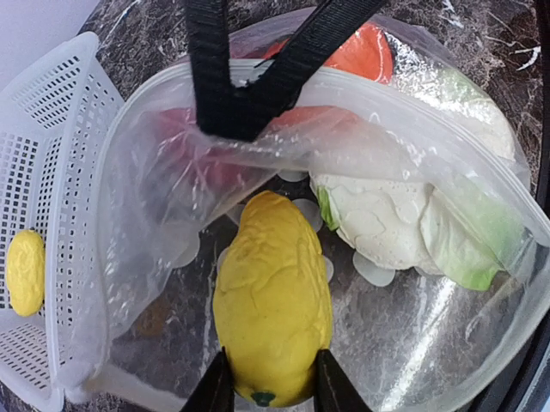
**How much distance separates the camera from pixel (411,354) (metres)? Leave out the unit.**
0.183

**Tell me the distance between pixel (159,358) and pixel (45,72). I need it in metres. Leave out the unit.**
0.335

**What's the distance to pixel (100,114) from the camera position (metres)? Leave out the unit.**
0.235

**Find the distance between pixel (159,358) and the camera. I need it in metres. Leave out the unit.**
0.243

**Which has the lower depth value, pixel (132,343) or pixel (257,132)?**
pixel (257,132)

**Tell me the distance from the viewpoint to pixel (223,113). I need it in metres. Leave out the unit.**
0.076

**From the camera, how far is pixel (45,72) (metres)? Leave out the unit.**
0.246

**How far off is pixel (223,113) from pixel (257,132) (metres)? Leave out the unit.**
0.011

